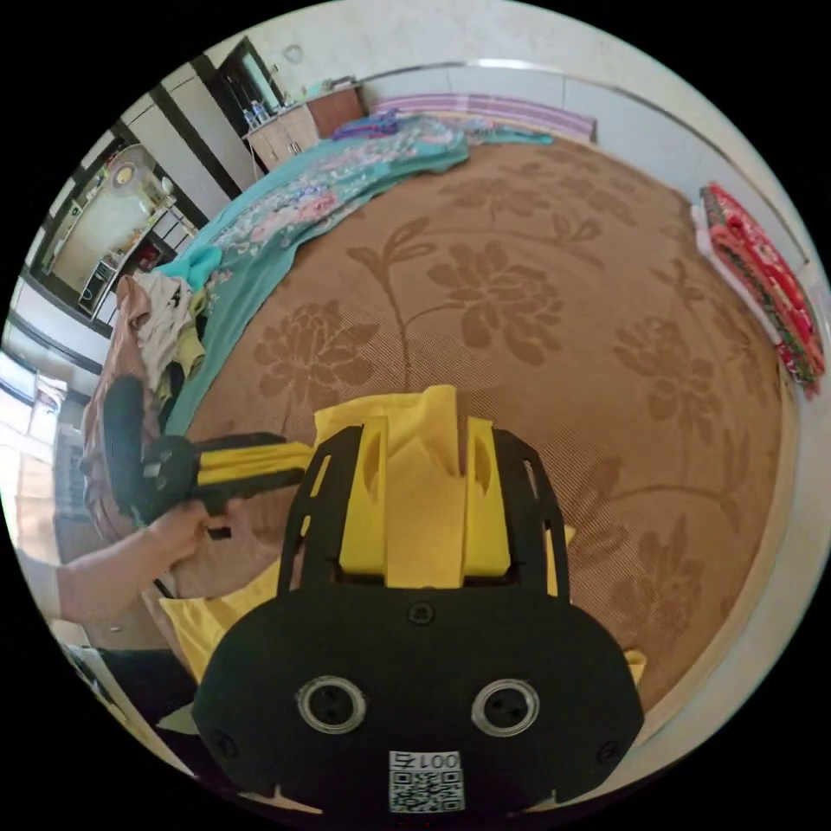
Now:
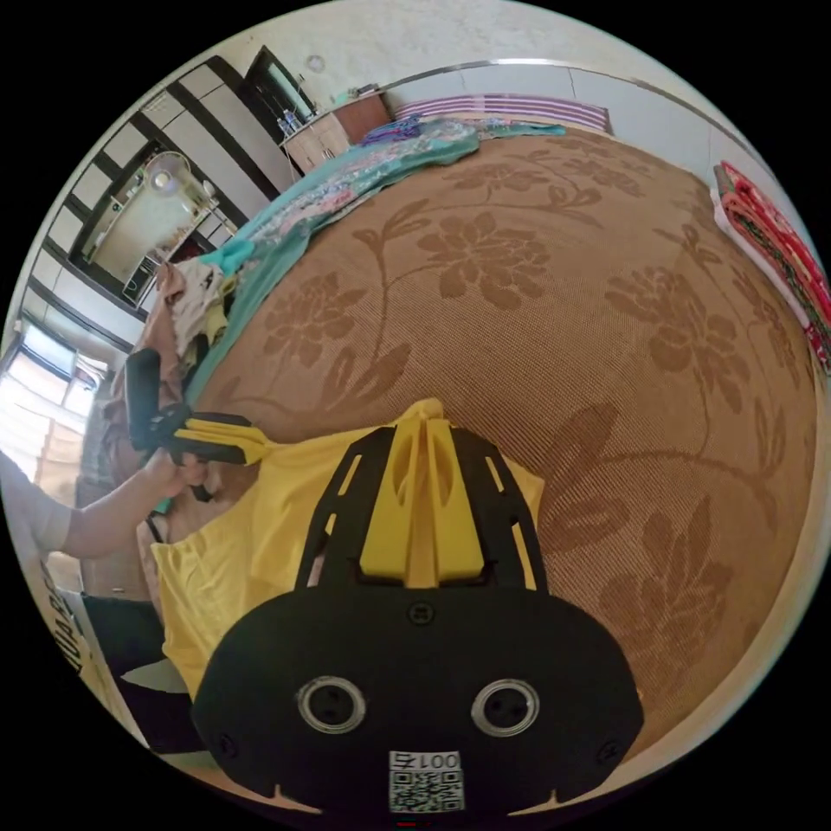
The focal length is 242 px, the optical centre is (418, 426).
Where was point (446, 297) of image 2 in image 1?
[471, 346]
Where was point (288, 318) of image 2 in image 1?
[285, 353]
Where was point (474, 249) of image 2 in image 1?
[490, 288]
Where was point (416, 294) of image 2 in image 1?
[439, 340]
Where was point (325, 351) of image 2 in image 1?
[342, 399]
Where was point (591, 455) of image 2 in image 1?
[603, 497]
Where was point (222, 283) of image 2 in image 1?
[193, 301]
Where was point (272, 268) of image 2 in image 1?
[252, 286]
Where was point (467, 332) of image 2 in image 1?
[498, 389]
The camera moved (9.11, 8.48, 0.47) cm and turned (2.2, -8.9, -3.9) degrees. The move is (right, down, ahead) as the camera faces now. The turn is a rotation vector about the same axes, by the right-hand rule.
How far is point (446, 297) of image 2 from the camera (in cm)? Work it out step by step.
In image 1: (471, 346)
Lens distortion: too large to triangulate
Estimated depth: about 30.3 cm
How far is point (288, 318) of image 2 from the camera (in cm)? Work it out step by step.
In image 1: (285, 353)
Lens distortion: too large to triangulate
Estimated depth: about 41.1 cm
